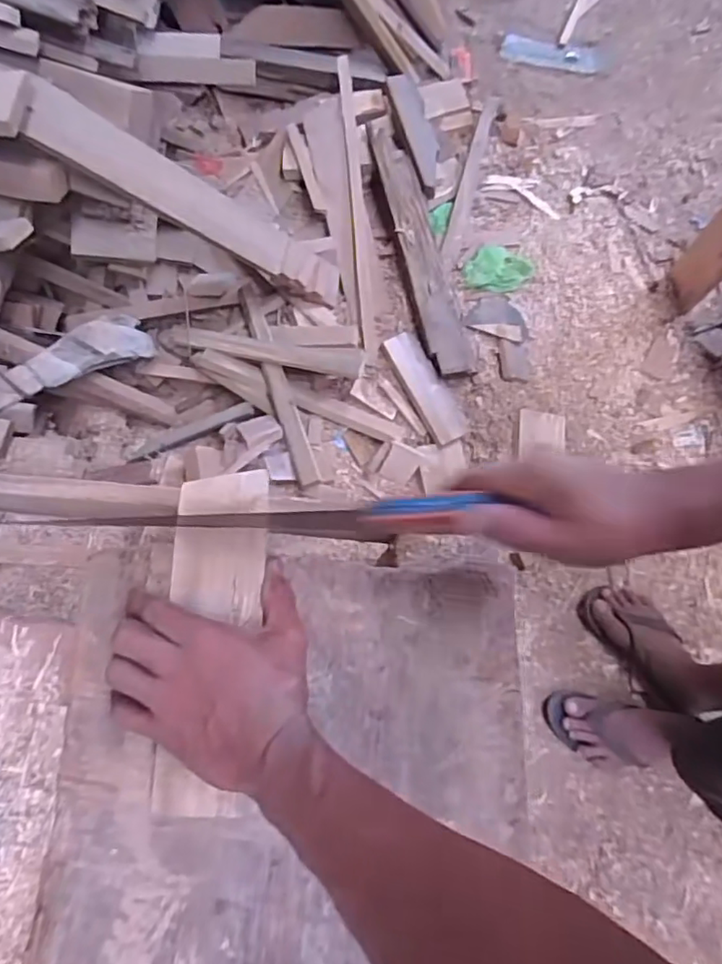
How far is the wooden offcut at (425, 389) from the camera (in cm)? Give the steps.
Endpoints: (394, 335), (456, 442)
Physical size ≈ 25.4 cm
Apparent size = √((456 − 394)² + (442 − 335)²) = 124 px
Focal length ≈ 580 px
Distance from the camera = focal length × physical size / apparent size = 580 × 25.4 / 124 = 118.8 cm
